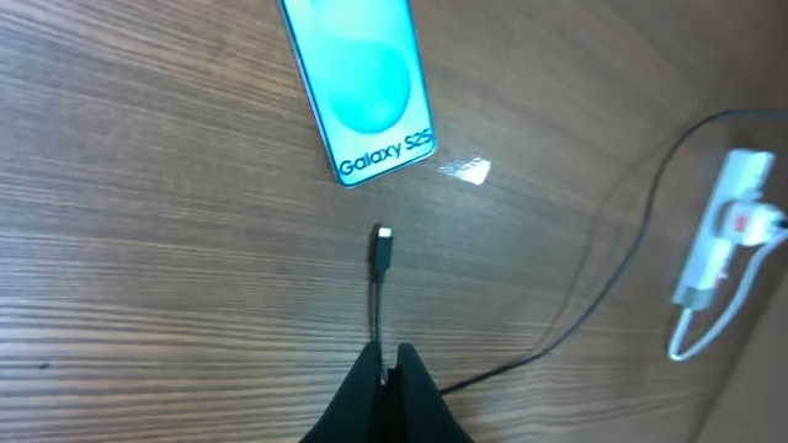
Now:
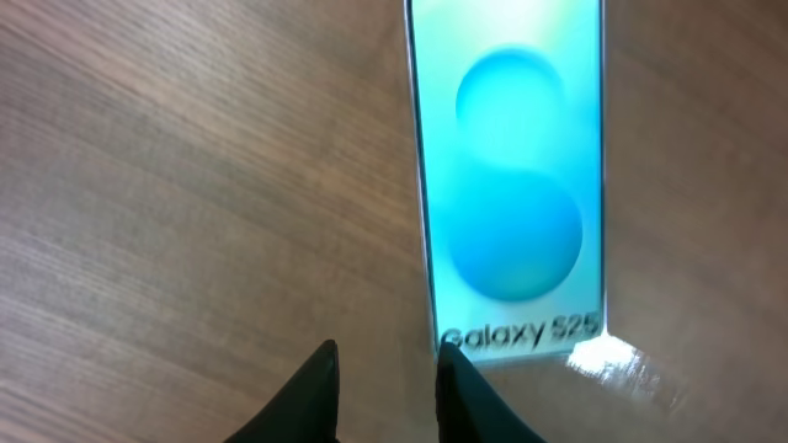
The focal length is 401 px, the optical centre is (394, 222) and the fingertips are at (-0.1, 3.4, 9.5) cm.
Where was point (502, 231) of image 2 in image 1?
[361, 85]
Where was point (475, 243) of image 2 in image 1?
[346, 95]
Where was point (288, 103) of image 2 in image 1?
[179, 14]
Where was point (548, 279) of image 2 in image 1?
[395, 113]
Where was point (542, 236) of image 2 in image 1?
[386, 84]
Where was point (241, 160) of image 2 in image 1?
[156, 68]
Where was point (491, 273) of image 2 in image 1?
[360, 116]
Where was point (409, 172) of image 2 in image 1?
[287, 55]
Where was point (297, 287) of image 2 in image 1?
[229, 158]
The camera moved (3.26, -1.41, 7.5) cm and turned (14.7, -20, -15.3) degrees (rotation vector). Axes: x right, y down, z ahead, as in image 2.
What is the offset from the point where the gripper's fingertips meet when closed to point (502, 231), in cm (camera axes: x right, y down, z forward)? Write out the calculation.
Match in image 1: (361, 85)
Lens distortion: small
With the camera's turn undone = (361, 85) rotated by (-14.7, 20, 15.3) degrees = (525, 204)
Disparity in y = 204 - 231 = -27 px
Pixels from centre = 204 - 222 = -18 px
Depth = (focal length · move down - pixels from centre · move ahead) / disparity = (401 · (-1.41) - (-18) · 7.5) / (-27) = (-565.41 - (-135)) / (-27) = -430.41 / (-27) = 15.9 cm
Right of the camera = (x - centre x) · depth / focal length = (502 - 394) · 15.9 / 401 = 4.3 cm
Down from the camera = (y - centre y) · depth / focal length = (231 - 222) · 15.9 / 401 = 0.4 cm
Offset = (right, down, depth) - fingertips = (4.3, 0.4, 15.9) - (-0.1, 3.4, 9.5) = (4.4, -3.0, 6.4) cm
Between the fingers? no
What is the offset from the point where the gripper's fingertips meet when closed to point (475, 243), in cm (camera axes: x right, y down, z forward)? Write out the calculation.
Match in image 1: (346, 95)
Lens distortion: small
With the camera's turn undone = (346, 95) rotated by (-14.7, 20, 15.3) degrees = (507, 210)
Disparity in y = 210 - 243 = -33 px
Pixels from centre = 210 - 222 = -12 px
Depth = (focal length · move down - pixels from centre · move ahead) / disparity = (401 · (-1.41) - (-12) · 7.5) / (-33) = (-565.41 - (-90)) / (-33) = -475.41 / (-33) = 14.4 cm
Right of the camera = (x - centre x) · depth / focal length = (475 - 394) · 14.4 / 401 = 2.9 cm
Down from the camera = (y - centre y) · depth / focal length = (243 - 222) · 14.4 / 401 = 0.8 cm
Offset = (right, down, depth) - fingertips = (2.9, 0.8, 14.4) - (-0.1, 3.4, 9.5) = (3.0, -2.6, 4.9) cm
Between the fingers? no
